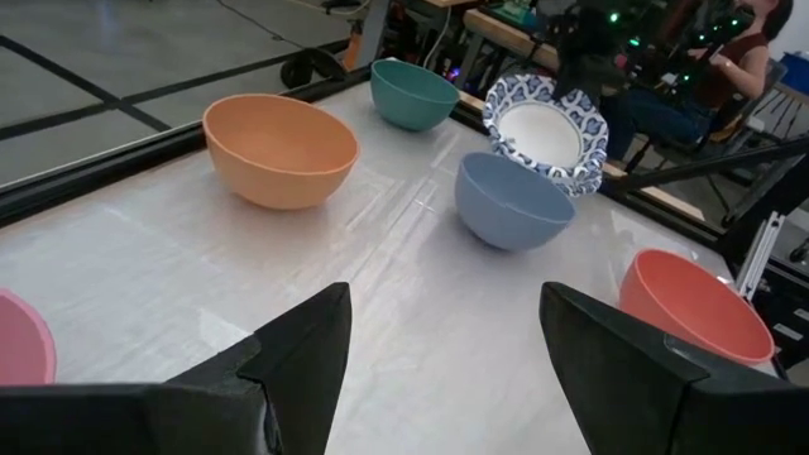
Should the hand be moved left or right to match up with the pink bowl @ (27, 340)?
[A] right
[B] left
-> B
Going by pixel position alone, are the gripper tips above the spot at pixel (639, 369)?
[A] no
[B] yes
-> B
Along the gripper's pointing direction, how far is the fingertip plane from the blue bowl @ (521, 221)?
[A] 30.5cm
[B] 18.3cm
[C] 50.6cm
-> A
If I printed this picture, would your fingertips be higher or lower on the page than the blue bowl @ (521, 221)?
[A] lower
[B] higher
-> A
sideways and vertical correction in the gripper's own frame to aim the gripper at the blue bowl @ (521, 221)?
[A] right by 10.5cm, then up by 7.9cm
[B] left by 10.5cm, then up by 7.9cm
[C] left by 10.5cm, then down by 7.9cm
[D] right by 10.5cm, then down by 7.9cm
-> D
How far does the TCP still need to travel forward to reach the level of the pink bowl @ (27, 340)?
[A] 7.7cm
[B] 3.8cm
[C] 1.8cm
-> A
